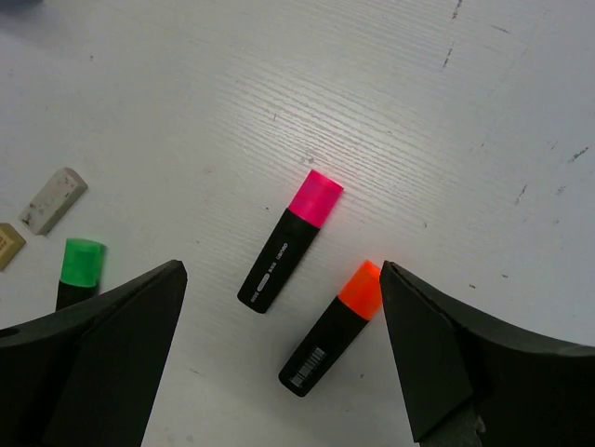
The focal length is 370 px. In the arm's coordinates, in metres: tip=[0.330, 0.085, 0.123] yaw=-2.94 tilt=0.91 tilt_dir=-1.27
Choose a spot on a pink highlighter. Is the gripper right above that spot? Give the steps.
Pink highlighter: at (290, 240)
Going straight down, the gripper lands at: (308, 254)
Offset right in the picture ~ -0.011 m
Offset up in the picture ~ 0.009 m
Picture right, in the arm's axes = (cos(yaw), sin(yaw)) = (cos(-2.94), sin(-2.94)) = (-0.980, -0.200)
Picture up, in the arm's axes = (-sin(yaw), cos(yaw)) = (0.200, -0.980)
Move = offset right * picture right + offset up * picture up = -0.011 * (-0.980, -0.200) + 0.009 * (0.200, -0.980) = (0.013, -0.007) m
Goal = tip + move = (0.330, 0.085) + (0.013, -0.007) = (0.343, 0.078) m
Distance to move = sqrt(0.013**2 + (-0.007)**2) = 0.015 m
Lined up (within 0.02 m)? 0.015 < 0.02, so yes
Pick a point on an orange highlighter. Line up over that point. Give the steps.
Orange highlighter: at (332, 328)
Going straight down, the gripper lands at: (308, 254)
Offset right in the picture ~ 0.018 m
Offset up in the picture ~ -0.049 m
Picture right, in the arm's axes = (cos(yaw), sin(yaw)) = (cos(-2.94), sin(-2.94)) = (-0.980, -0.200)
Picture up, in the arm's axes = (-sin(yaw), cos(yaw)) = (0.200, -0.980)
Move = offset right * picture right + offset up * picture up = 0.018 * (-0.980, -0.200) + (-0.049) * (0.200, -0.980) = (-0.027, 0.044) m
Goal = tip + move = (0.330, 0.085) + (-0.027, 0.044) = (0.303, 0.129) m
Distance to move = sqrt((-0.027)**2 + 0.044**2) = 0.052 m
Lined up before moving (within 0.02 m)? 0.052 >= 0.02, so no
